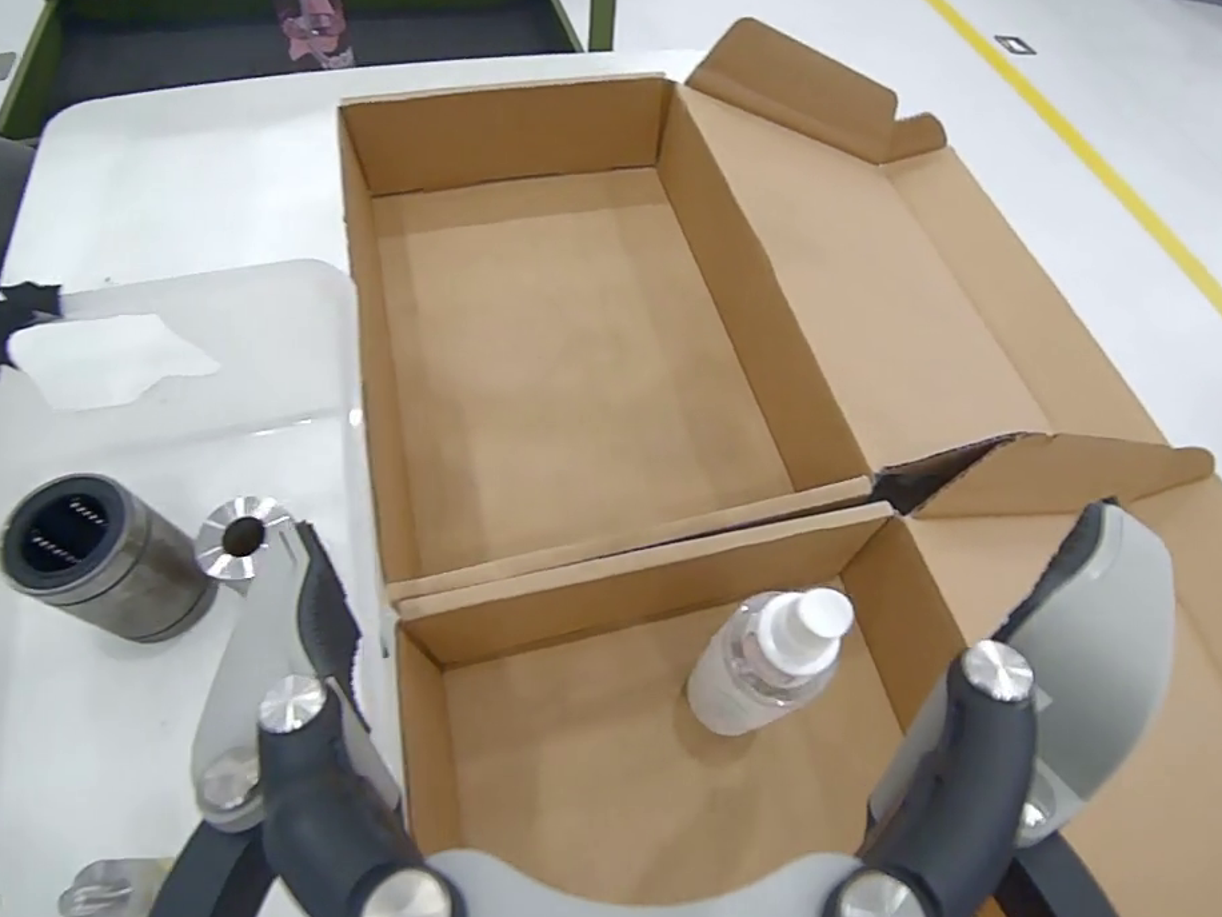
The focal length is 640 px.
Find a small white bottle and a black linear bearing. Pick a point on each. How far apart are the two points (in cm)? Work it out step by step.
Small white bottle: at (762, 666), depth ≈ 20.5 cm
Black linear bearing: at (99, 561), depth ≈ 23.4 cm
Gap in the image plane ≈ 24.9 cm
Depth gap = 23.4 − 20.5 = 2.9 cm
Straight-line distance = √(gap in the image plane² + depth gap²) = √(24.9² + 2.9²) = 25.1 cm
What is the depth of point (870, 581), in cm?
31.1
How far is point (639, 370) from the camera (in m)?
0.387
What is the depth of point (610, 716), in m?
0.294
